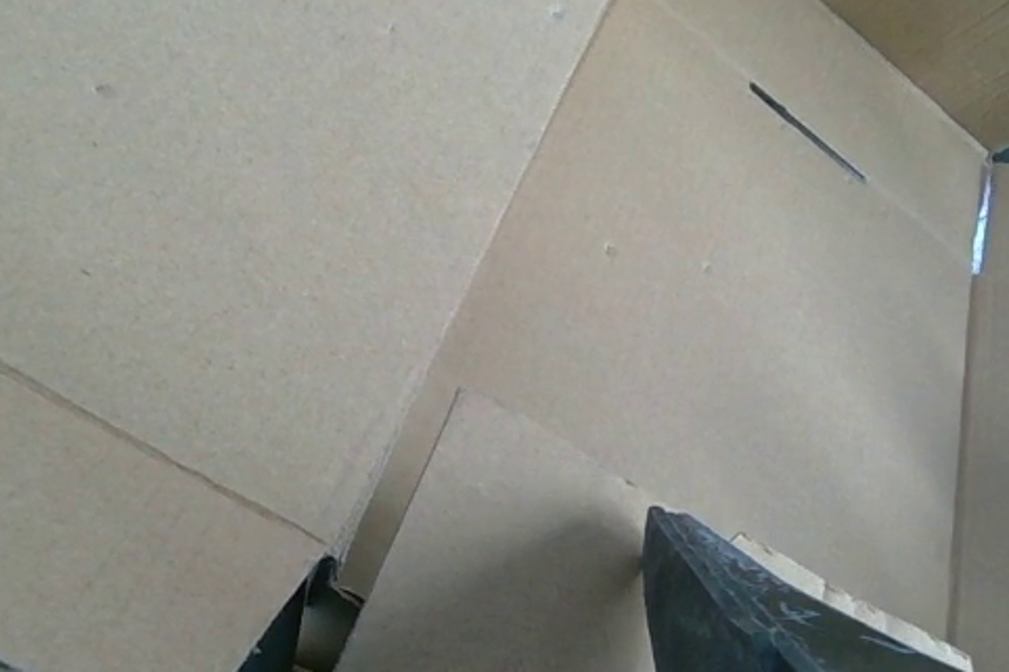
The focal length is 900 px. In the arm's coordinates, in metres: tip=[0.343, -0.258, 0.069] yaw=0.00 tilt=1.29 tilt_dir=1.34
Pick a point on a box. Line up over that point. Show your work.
Box: at (507, 599)
Going straight down, the gripper lands at: (485, 533)
Error right in the picture ≈ -0.004 m
Error up in the picture ≈ -0.012 m
Picture right, in the arm's axes = (cos(yaw), sin(yaw)) = (cos(0.00), sin(0.00)) = (1.000, 0.000)
Picture up, in the arm's axes = (-sin(yaw), cos(yaw)) = (0.000, 1.000)
Move = error right × picture right + error up × picture up = -0.004 × (1.000, 0.000) + (-0.012) × (0.000, 1.000) = (-0.004, -0.012) m
New position = tip + move = (0.343, -0.258) + (-0.004, -0.012) = (0.339, -0.270) m
Length of the move = √((-0.004)² + (-0.012)²) = 0.013 m
Lined up before moving (within 0.02 m)? 0.013 < 0.02, so yes
